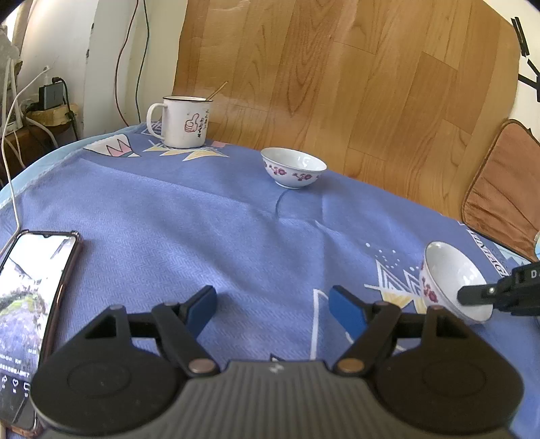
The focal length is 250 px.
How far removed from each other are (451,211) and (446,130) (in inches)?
7.18

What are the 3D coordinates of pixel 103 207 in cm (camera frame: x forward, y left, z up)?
(20.3, 16.8, 2.4)

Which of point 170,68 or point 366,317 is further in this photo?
point 170,68

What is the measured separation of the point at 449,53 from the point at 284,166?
44.4 centimetres

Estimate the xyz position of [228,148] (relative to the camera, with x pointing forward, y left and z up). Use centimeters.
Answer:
(42.1, 8.4, 14.7)

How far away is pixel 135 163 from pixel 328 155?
36.2 cm

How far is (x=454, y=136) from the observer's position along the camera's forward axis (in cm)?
41.7

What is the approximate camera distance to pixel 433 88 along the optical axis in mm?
376

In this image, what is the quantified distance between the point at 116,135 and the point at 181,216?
0.812 ft

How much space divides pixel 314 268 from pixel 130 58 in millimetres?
634

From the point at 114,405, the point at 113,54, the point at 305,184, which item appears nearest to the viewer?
the point at 114,405

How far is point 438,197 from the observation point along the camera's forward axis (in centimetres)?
47.9

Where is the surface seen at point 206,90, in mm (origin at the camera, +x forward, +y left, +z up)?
(469, 151, 305)

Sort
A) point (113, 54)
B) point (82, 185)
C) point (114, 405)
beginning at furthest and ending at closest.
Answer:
point (113, 54) → point (82, 185) → point (114, 405)

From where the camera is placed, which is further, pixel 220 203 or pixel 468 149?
pixel 468 149

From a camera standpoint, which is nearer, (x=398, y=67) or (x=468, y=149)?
(x=398, y=67)

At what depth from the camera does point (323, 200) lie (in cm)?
32.4

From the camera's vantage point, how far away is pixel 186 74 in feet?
1.482

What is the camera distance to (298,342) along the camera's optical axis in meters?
0.138

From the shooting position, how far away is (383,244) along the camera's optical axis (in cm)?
26.6

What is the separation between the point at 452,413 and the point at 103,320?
0.362ft

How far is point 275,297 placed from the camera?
0.167 m

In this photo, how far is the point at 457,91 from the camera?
36.1 cm
